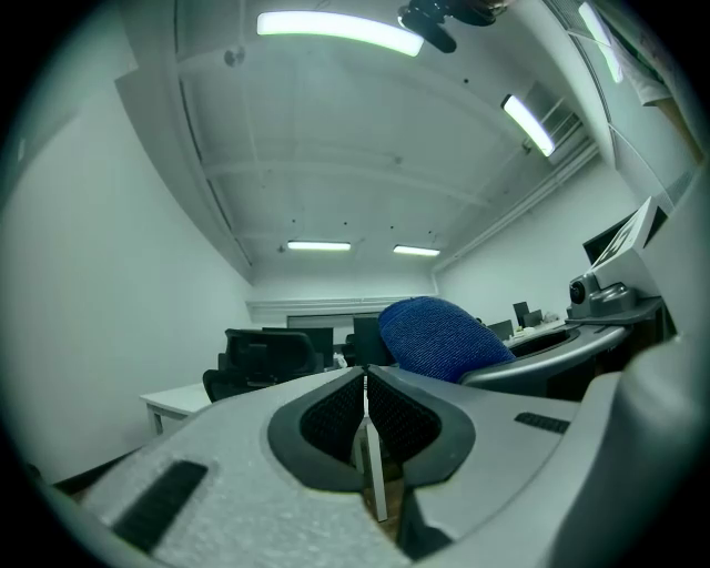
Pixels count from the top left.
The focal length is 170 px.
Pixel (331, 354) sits 1.470 meters from the camera.
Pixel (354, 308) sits 4.326 meters from the camera.
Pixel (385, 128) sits 1.722 meters from the camera.
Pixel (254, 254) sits 3.919 meters from the camera.
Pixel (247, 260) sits 3.823 meters from the camera.
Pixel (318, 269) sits 4.355 meters from the camera.
